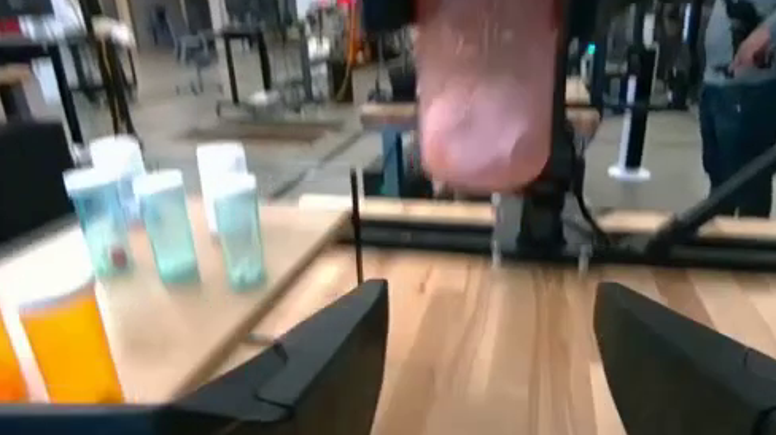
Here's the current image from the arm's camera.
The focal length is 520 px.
in-plane offset from the gripper axis to the orange medicine bottle @ column 61, row 316	Left: 15 centimeters, down: 4 centimeters.
end effector approach offset of the white cap @ column 156, row 181	19 centimeters.
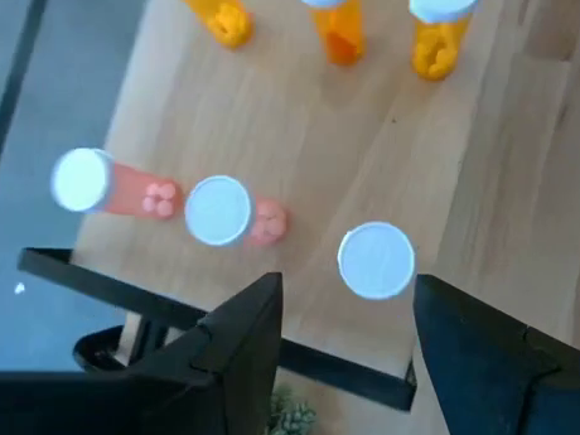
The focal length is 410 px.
in-plane offset from the gripper axis to the orange medicine bottle @ column 233, row 17	Left: 5 centimeters, up: 8 centimeters.
end effector approach offset of the white cap @ column 376, row 252	3 centimeters.
